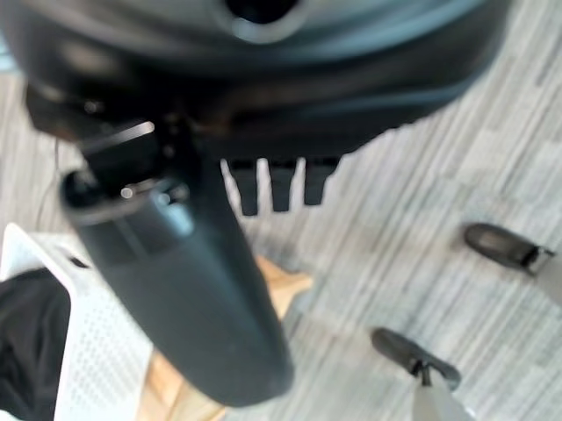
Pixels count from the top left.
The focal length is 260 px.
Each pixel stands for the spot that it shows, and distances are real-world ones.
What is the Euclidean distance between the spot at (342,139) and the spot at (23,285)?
Roughly 59.4 centimetres.
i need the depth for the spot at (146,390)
Depth: 45.2 centimetres.
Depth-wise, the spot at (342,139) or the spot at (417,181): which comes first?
the spot at (342,139)
